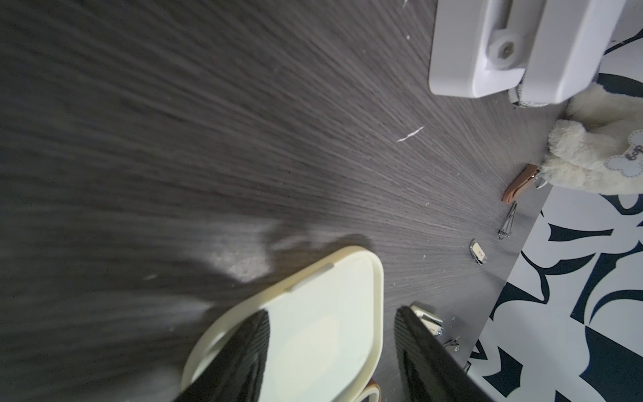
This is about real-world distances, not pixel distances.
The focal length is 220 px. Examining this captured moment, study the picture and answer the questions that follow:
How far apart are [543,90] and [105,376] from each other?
177mm

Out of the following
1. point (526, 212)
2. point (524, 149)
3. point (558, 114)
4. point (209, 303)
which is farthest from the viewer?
point (526, 212)

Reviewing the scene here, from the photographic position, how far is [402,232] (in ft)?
0.504

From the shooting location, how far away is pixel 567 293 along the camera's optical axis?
1.826ft

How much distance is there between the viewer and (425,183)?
15.1 cm

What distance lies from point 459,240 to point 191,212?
0.832 feet

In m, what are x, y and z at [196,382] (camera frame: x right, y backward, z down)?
(-0.034, -0.059, 0.046)

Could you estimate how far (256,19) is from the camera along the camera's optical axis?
0.204 feet

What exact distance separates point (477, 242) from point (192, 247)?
1.051 feet

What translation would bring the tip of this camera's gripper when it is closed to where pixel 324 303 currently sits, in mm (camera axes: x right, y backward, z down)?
(-1, -22, 3)

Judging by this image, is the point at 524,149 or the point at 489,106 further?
the point at 524,149

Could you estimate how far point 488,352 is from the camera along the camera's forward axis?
640 millimetres

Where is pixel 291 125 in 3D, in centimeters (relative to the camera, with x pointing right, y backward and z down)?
(-1.2, -7.9, -2.2)

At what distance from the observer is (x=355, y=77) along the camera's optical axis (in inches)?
3.50

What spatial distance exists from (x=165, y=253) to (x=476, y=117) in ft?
0.657

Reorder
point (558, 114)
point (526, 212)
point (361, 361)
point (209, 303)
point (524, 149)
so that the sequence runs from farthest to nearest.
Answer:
point (526, 212) > point (558, 114) > point (524, 149) > point (361, 361) > point (209, 303)

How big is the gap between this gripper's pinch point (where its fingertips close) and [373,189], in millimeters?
63

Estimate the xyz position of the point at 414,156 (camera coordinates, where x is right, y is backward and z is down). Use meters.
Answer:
(0.052, -0.133, -0.021)

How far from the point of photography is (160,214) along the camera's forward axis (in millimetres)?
63

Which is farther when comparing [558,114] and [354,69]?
[558,114]

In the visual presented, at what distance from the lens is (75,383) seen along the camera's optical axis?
64mm

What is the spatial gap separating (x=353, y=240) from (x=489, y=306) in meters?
0.619

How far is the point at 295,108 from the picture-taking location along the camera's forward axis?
0.078 meters

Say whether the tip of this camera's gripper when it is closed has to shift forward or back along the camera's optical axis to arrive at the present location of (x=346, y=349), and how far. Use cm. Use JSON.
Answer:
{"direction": "forward", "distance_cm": 4.9}

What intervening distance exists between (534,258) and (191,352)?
815 mm

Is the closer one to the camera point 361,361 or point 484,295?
point 361,361

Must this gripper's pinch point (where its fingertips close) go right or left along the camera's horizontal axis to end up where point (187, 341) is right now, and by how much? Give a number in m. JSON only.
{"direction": "left", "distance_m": 0.051}
